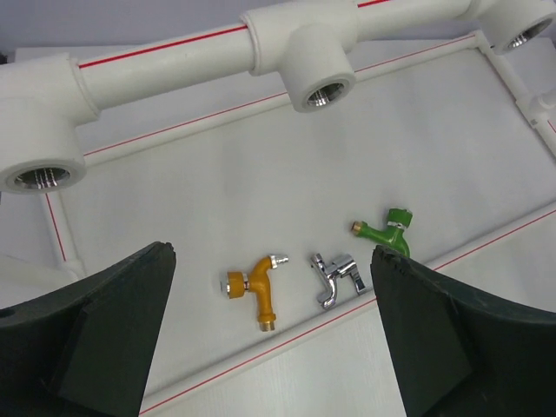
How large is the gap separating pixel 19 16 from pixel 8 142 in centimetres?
58.4

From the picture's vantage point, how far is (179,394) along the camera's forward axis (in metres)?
0.464

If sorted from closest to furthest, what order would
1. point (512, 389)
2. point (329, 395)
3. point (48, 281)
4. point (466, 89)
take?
point (512, 389) → point (48, 281) → point (329, 395) → point (466, 89)

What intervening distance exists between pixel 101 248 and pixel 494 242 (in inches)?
25.50

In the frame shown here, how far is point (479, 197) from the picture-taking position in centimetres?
61.7

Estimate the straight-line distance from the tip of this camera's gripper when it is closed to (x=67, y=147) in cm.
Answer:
10.5

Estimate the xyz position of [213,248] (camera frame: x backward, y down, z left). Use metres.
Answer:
(-0.532, 0.060, 0.102)

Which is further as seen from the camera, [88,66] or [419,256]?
[419,256]

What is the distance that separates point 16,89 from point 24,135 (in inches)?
0.92

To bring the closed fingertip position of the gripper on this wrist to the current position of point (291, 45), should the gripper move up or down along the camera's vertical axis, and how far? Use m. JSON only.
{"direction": "up", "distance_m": 0.105}

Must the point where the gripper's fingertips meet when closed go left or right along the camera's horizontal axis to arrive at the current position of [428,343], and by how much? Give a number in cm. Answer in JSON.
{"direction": "right", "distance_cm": 4.5}

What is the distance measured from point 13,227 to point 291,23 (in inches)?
21.03

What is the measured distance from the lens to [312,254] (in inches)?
21.55

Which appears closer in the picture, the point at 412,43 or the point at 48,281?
the point at 48,281

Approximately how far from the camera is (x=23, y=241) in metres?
0.500

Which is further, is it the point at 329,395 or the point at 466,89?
the point at 466,89

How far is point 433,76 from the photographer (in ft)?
2.262

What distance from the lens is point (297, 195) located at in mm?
576

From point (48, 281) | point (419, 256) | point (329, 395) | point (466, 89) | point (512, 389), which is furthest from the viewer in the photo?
point (466, 89)

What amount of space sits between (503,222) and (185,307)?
0.565 m

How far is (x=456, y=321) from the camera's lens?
0.079 meters

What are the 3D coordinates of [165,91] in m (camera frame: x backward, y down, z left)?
(-0.180, -0.063, 0.060)

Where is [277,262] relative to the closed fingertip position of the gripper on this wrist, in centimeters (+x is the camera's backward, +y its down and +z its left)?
(-37.3, 6.2, -0.1)

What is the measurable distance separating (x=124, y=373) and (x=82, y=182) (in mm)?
520

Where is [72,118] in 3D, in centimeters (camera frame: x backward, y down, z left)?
(-16.2, -4.4, 9.9)

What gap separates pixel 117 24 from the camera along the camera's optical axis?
0.587 meters

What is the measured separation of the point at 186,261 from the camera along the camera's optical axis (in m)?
0.521
